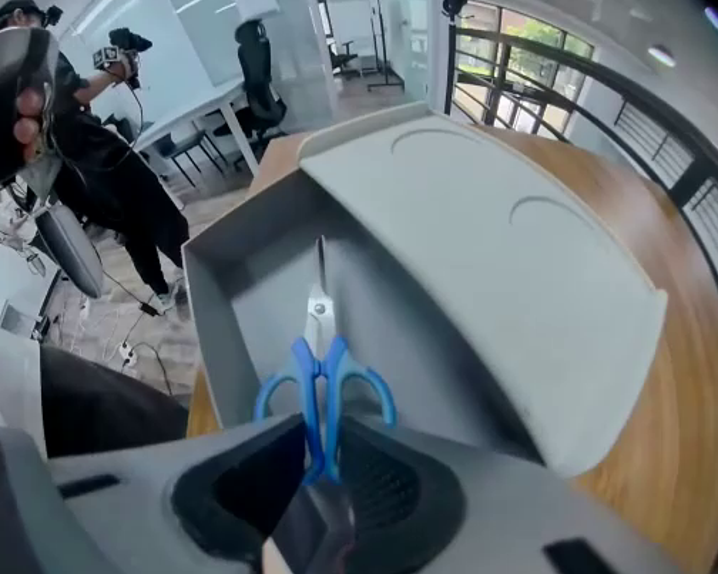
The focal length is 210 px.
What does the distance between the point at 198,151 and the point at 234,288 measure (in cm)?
293.8

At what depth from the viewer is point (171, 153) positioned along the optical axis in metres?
1.451

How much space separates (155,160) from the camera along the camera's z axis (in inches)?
70.85

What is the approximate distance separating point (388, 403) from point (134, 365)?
1.908m

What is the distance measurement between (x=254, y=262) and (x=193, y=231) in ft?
6.287

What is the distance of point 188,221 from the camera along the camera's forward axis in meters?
1.594

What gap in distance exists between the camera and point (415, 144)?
0.146 metres

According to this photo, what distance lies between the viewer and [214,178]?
73.27 inches

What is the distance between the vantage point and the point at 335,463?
0.247ft

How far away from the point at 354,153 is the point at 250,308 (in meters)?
0.154

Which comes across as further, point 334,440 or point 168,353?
point 168,353

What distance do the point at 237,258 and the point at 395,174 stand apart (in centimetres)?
16.0

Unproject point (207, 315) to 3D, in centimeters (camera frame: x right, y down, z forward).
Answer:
(-11.6, 2.0, 14.1)

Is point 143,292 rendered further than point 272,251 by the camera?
Yes

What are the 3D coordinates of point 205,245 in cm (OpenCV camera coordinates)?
(-13.7, -4.1, 16.7)

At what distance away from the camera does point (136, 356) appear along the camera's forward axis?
100.8cm

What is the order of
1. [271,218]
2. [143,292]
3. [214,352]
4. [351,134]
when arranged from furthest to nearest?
[143,292]
[271,218]
[351,134]
[214,352]

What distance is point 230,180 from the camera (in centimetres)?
179.7

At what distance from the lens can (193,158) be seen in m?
1.986

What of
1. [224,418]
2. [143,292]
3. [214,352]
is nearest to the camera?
[224,418]

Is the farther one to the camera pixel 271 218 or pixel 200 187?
pixel 200 187

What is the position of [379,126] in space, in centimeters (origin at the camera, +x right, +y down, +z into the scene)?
(2.0, -13.2, 16.1)

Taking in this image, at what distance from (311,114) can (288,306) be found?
2528 millimetres
